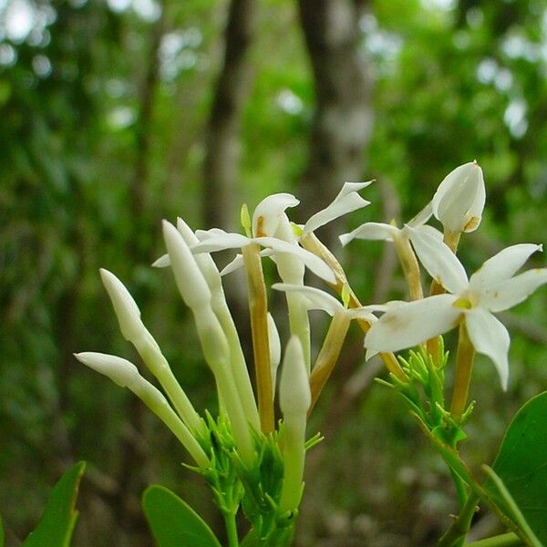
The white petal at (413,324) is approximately 0.5 cm in width.
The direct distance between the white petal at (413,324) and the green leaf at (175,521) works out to 3.5 cm.
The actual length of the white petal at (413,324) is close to 1.1 cm.
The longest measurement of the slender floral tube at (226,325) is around 2.9 cm.
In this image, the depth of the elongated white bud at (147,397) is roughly 15.4 cm.
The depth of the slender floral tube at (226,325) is 15.6 cm.
